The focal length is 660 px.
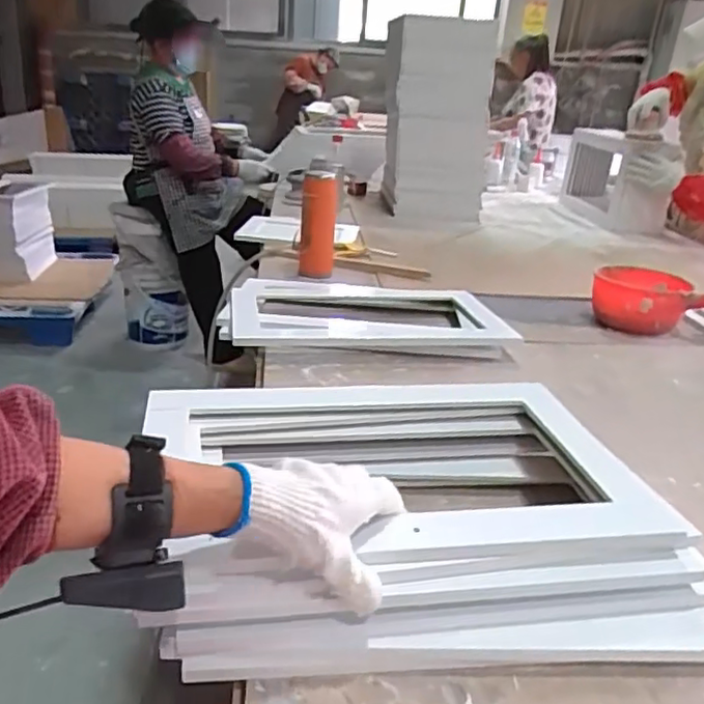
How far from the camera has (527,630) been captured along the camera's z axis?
0.500 meters

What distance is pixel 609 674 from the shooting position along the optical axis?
19.66 inches

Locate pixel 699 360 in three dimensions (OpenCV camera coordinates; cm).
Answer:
(54.2, 1.3, 106.4)

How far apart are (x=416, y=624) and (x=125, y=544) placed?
222mm

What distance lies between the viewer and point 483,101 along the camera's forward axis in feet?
5.758

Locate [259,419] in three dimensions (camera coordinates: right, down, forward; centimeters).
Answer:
(-9.2, 6.7, 65.5)

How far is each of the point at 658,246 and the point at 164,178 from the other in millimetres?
1650

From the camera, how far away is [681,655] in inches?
19.77

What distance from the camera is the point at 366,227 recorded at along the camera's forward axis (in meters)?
1.765

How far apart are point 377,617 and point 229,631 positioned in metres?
0.105

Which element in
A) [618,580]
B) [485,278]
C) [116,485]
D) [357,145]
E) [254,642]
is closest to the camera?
[116,485]

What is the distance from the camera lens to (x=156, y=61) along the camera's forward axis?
8.182 feet

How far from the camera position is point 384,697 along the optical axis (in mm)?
466

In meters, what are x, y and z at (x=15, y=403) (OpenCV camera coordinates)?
(-0.182, 0.028, 0.351)

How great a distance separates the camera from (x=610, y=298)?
1.182m

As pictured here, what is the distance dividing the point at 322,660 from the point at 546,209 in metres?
1.858

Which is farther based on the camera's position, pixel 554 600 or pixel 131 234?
pixel 131 234

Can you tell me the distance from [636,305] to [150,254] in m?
1.808

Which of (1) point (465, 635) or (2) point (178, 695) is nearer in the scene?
(1) point (465, 635)

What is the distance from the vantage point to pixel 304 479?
439 mm

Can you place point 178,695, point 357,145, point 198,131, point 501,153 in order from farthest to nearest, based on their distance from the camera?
1. point 501,153
2. point 198,131
3. point 357,145
4. point 178,695

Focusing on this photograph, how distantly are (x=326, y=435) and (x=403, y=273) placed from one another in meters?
0.773
